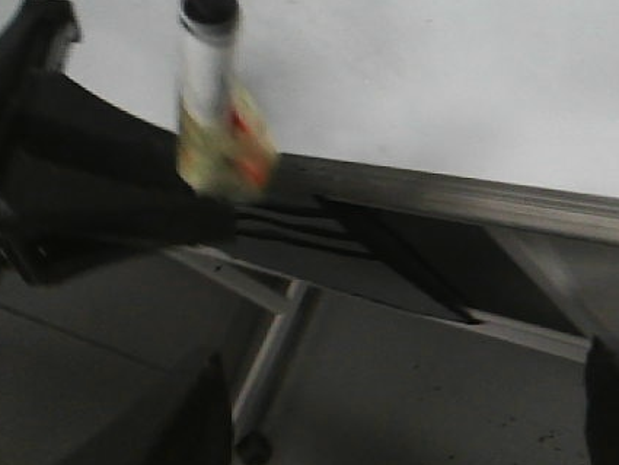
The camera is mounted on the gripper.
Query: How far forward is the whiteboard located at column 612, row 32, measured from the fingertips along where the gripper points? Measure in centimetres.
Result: 15.1 centimetres
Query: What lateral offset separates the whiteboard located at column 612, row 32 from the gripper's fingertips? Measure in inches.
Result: Right: 2.9 inches
